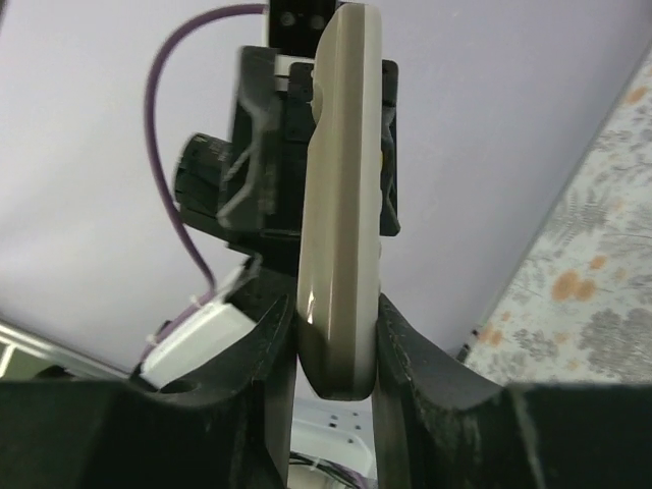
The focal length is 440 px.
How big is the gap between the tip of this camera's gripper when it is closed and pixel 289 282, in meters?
0.186

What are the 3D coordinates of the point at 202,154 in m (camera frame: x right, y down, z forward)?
(-0.086, -0.063, 0.311)

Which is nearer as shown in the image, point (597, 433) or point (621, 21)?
point (597, 433)

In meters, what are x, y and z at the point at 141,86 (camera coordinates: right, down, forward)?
(-0.298, -0.256, 0.719)

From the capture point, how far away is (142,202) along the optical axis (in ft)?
2.492

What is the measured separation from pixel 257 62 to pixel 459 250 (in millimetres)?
638

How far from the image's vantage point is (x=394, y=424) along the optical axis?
0.074 metres

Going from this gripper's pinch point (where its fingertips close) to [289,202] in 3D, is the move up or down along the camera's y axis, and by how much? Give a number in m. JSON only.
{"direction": "up", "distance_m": 0.042}

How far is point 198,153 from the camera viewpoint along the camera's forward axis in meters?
0.311

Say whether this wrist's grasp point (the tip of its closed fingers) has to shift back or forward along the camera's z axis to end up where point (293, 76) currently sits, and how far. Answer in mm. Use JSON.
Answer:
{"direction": "forward", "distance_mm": 96}

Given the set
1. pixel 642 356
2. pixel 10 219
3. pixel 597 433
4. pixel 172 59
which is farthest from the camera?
pixel 10 219

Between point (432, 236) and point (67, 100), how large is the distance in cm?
65.2

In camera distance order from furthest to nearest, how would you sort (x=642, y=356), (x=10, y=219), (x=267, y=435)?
(x=10, y=219)
(x=642, y=356)
(x=267, y=435)

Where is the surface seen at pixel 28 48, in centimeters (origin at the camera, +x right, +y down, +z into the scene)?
(-46.9, -30.9, 70.2)

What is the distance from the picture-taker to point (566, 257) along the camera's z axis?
1.969ft

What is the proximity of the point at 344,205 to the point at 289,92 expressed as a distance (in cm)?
14.2

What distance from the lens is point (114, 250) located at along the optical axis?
0.777 m

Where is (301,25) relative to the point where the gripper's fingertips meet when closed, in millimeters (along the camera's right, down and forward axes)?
(-18, -152, 117)

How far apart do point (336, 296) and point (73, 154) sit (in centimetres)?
76.9

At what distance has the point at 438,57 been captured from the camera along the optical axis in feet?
2.375

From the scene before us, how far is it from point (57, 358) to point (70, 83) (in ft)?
1.584

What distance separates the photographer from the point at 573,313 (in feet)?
1.765

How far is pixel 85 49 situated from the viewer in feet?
2.309

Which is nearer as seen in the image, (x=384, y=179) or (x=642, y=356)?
(x=384, y=179)

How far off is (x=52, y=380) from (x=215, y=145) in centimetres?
29.8

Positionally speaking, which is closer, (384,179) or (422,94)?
(384,179)

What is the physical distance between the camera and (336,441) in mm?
497
